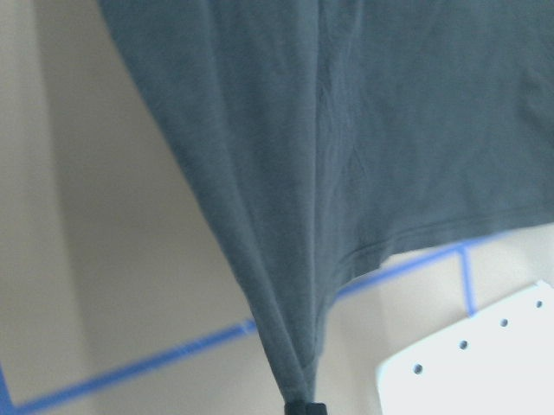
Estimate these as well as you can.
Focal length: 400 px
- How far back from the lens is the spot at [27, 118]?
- Roughly 24.0 centimeters
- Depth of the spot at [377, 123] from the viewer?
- Roughly 31.9 centimeters
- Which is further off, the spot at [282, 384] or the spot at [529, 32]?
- The spot at [529, 32]
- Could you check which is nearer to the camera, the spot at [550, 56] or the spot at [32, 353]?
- The spot at [32, 353]
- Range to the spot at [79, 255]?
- Roughly 25.5 centimeters
